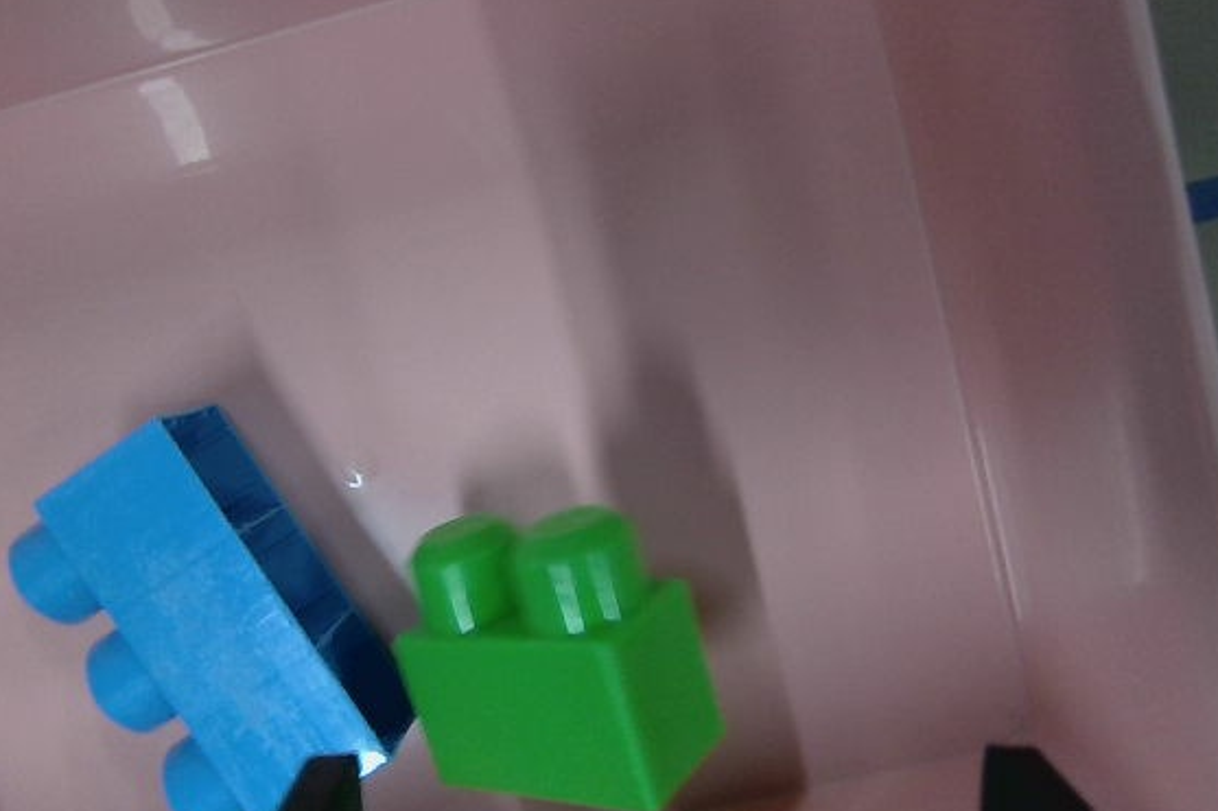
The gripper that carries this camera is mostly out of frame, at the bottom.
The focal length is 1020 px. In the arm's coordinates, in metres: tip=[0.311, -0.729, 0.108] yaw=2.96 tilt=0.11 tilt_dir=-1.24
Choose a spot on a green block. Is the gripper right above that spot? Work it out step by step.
Green block: at (554, 670)
Spot straight below the gripper: (661, 665)
Gap right in the image ≈ -0.024 m
Gap up in the image ≈ 0.001 m
Image right, in the arm's axes = (cos(yaw), sin(yaw)) = (cos(2.96), sin(2.96)) = (-0.984, 0.181)
Image up, in the arm's axes = (-sin(yaw), cos(yaw)) = (-0.181, -0.984)
Move = gap right × image right + gap up × image up = -0.024 × (-0.984, 0.181) + 0.001 × (-0.181, -0.984) = (0.023, -0.005) m
New position = tip + move = (0.311, -0.729) + (0.023, -0.005) = (0.334, -0.734) m
Length of the move = √(0.023² + (-0.005)²) = 0.024 m
Lined up (within 0.02 m)? 0.024 ≥ 0.02, so no
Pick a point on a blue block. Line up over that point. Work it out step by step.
Blue block: at (239, 637)
Spot straight below the gripper: (661, 665)
Gap right in the image ≈ -0.098 m
Gap up in the image ≈ 0.005 m
Image right, in the arm's axes = (cos(yaw), sin(yaw)) = (cos(2.96), sin(2.96)) = (-0.984, 0.181)
Image up, in the arm's axes = (-sin(yaw), cos(yaw)) = (-0.181, -0.984)
Move = gap right × image right + gap up × image up = -0.098 × (-0.984, 0.181) + 0.005 × (-0.181, -0.984) = (0.096, -0.023) m
New position = tip + move = (0.311, -0.729) + (0.096, -0.023) = (0.407, -0.752) m
Length of the move = √(0.096² + (-0.023)²) = 0.099 m
Lined up before moving (within 0.02 m)? 0.099 ≥ 0.02, so no
